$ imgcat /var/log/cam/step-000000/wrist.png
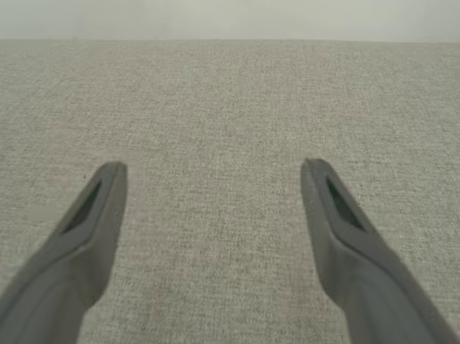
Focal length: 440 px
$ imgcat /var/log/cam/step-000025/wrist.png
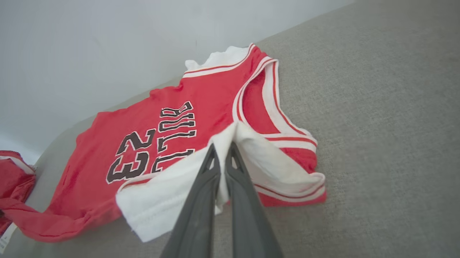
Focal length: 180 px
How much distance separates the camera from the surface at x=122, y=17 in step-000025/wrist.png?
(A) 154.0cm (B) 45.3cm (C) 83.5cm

(B)

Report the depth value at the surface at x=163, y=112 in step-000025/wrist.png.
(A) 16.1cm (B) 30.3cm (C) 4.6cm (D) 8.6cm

(B)

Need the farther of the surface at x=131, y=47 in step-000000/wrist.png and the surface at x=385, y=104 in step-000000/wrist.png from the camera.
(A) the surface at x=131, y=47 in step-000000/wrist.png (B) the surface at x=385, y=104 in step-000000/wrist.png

(A)

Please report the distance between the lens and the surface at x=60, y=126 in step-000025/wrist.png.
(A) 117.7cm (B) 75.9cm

(B)

